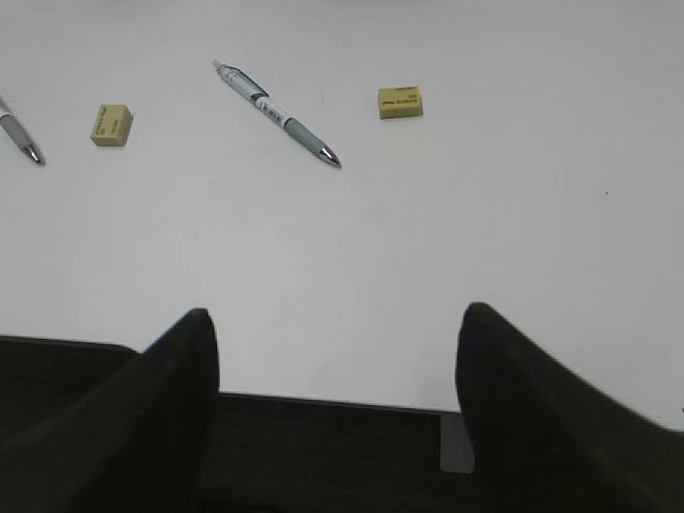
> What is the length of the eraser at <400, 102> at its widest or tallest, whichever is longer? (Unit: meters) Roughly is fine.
I make the eraser at <400, 102> about 0.03 m.
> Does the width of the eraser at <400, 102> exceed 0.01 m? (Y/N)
Y
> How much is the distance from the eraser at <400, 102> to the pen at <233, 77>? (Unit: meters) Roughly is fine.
It comes to 0.14 m.
